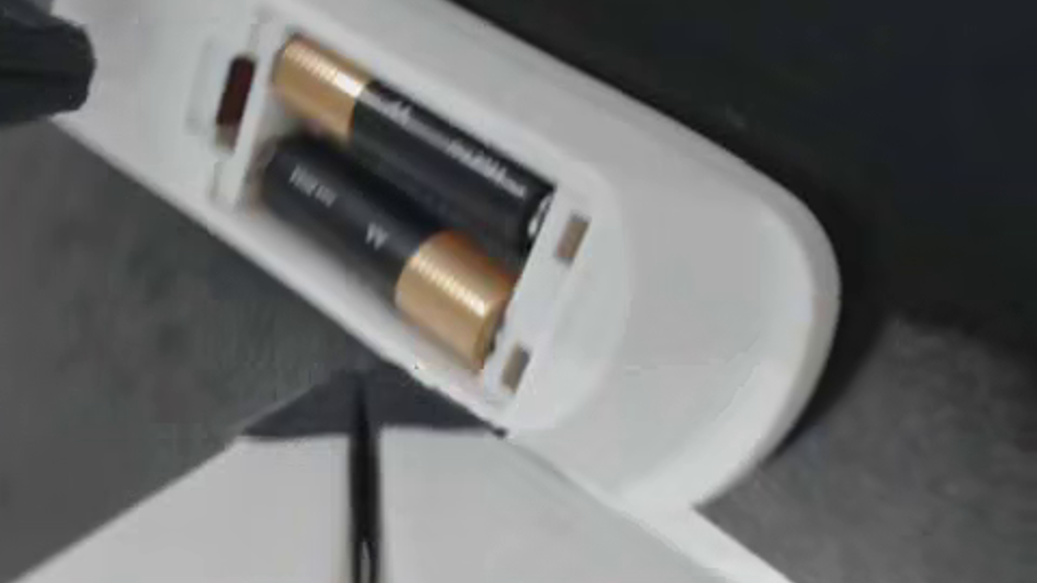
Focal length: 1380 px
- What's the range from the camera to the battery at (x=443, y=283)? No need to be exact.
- The camera is 0.18 m from the battery at (x=443, y=283).
